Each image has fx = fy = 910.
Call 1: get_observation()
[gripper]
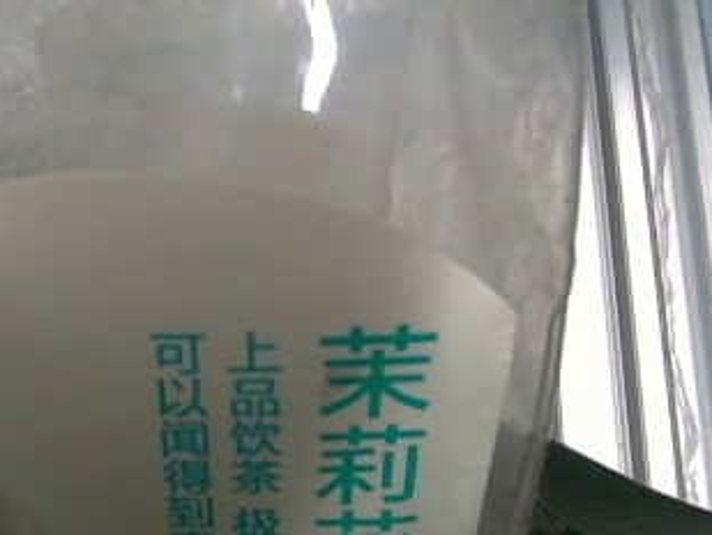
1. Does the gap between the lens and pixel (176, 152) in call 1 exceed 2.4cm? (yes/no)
yes
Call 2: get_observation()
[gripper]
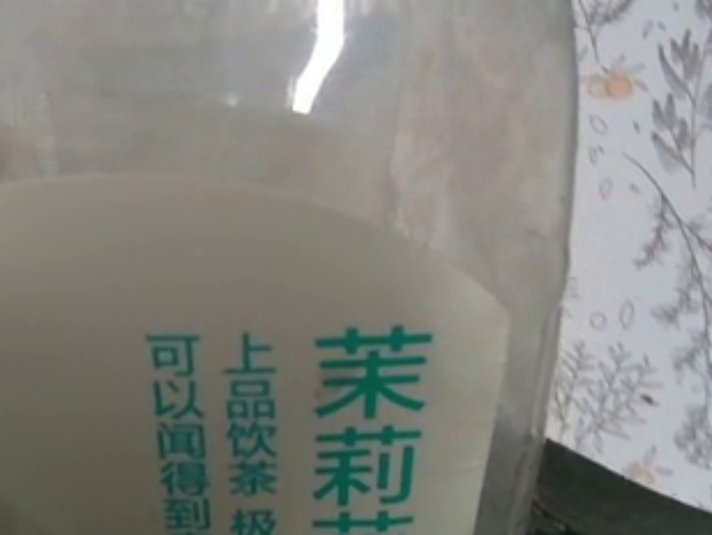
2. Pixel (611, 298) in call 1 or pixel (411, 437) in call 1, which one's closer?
pixel (411, 437) in call 1
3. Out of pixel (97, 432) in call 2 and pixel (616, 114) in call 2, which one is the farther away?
pixel (616, 114) in call 2
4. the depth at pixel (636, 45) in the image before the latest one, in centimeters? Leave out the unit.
40.1
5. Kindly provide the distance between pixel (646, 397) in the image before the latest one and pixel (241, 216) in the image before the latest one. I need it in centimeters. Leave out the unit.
33.6
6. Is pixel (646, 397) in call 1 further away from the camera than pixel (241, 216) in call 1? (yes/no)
yes
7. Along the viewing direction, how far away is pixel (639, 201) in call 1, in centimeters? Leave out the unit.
38.3
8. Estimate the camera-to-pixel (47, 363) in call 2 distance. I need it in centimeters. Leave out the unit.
5.5
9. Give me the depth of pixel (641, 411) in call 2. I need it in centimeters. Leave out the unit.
36.4
